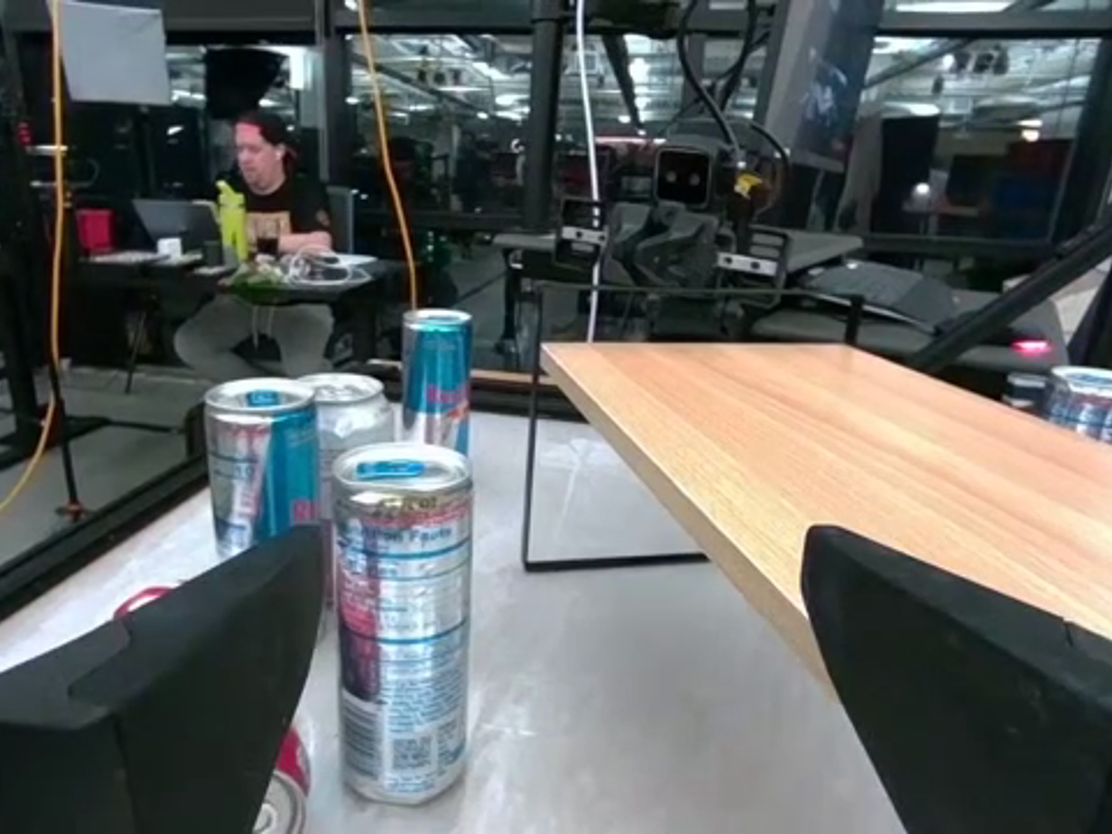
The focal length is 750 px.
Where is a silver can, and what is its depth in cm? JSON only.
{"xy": [404, 485], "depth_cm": 26.6}
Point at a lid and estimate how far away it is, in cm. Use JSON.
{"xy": [265, 394], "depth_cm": 36.0}
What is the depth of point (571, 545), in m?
0.51
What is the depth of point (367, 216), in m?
3.46
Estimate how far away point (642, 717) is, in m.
0.35
